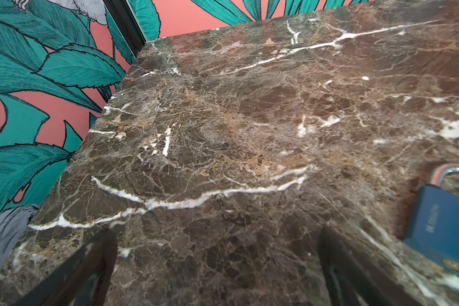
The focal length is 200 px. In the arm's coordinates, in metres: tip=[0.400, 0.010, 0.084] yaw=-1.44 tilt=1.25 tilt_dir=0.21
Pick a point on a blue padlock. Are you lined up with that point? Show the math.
Blue padlock: at (457, 232)
Going straight down, the gripper lands at: (237, 273)
Gap right in the image ≈ 0.133 m
Gap up in the image ≈ 0.009 m
Image right, in the arm's axes = (cos(yaw), sin(yaw)) = (cos(-1.44), sin(-1.44)) = (0.130, -0.991)
Image up, in the arm's axes = (-sin(yaw), cos(yaw)) = (0.991, 0.130)
Move = gap right × image right + gap up × image up = 0.133 × (0.130, -0.991) + 0.009 × (0.991, 0.130) = (0.026, -0.131) m
Goal = tip + move = (0.400, 0.010) + (0.026, -0.131) = (0.426, -0.121) m
Distance to move = √(0.026² + (-0.131)²) = 0.134 m
Lined up (within 0.02 m)? 0.134 ≥ 0.02, so no
